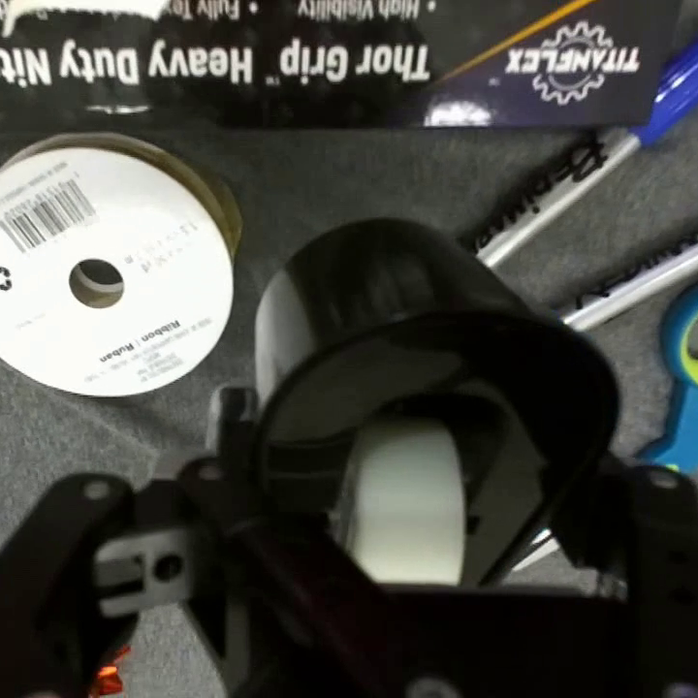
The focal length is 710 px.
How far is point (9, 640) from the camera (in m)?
0.083
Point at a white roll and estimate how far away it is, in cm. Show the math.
Position in the image: (402, 488)
Edge pixels: (345, 501), (464, 501)
Span in pixels = 464 - 345 = 119 px
True span ~ 2.5 cm
Distance = focal length * true span / span in pixels = 710 * 2.5 / 119 = 14.9 cm
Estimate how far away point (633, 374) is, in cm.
32.0
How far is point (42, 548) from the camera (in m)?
0.100
